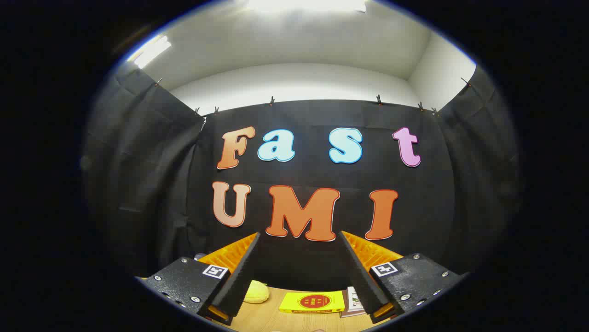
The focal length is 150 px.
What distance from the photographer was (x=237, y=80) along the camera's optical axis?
56.44 inches

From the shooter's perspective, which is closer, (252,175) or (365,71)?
(252,175)

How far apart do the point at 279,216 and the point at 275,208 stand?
0.051 m

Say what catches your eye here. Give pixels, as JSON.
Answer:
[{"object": "flat yellow box", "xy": [313, 302]}, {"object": "counter", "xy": [271, 317]}, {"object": "thin booklet", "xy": [352, 300]}]

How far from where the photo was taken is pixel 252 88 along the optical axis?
132.3 cm

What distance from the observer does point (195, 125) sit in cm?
104.3

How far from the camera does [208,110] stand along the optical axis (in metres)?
1.296

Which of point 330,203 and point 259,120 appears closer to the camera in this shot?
point 330,203

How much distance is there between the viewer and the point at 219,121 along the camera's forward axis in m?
1.083

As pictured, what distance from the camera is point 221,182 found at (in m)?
0.891

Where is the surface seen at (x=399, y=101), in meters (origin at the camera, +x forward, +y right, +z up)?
(1.195, 1.086, 0.872)

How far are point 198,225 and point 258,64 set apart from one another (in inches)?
86.14

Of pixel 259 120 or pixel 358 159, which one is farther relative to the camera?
pixel 259 120

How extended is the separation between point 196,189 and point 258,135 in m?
0.644

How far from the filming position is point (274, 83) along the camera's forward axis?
4.402 feet

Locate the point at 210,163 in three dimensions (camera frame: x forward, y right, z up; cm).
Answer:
(95.6, -63.8, 7.1)

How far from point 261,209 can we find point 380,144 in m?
0.793

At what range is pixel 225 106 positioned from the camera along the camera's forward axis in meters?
1.284
